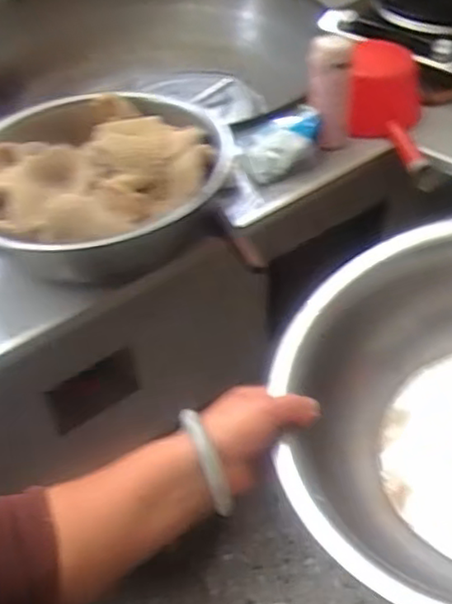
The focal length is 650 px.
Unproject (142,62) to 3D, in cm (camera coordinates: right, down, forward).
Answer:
(-22.0, -63.9, 175.0)

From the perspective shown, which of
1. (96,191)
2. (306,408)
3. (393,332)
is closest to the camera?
(306,408)

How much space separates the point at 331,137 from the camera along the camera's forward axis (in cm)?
111.0

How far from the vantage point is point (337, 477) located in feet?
1.80

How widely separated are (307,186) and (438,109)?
0.37 meters

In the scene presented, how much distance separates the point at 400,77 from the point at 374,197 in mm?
215

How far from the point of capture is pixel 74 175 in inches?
35.96

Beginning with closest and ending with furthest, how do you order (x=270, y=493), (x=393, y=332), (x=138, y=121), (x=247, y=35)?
(x=393, y=332) → (x=138, y=121) → (x=270, y=493) → (x=247, y=35)

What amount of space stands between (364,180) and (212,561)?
2.786 feet

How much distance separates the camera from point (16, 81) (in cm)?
172.5

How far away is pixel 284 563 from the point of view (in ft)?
4.54

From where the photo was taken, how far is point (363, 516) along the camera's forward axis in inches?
20.45

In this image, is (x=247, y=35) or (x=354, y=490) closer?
(x=354, y=490)

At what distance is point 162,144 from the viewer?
89.8 cm

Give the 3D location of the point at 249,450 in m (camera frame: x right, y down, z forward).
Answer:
(0.017, 0.103, 0.456)

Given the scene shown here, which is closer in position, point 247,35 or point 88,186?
point 88,186

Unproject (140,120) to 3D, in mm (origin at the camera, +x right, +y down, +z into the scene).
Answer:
(-128, -278, 1003)

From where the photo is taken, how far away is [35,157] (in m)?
0.92

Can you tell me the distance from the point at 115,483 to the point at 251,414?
0.10 metres

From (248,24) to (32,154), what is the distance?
91.9 cm

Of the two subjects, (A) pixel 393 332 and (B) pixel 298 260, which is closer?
(A) pixel 393 332

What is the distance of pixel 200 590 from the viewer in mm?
1349

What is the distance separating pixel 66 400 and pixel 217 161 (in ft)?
1.58
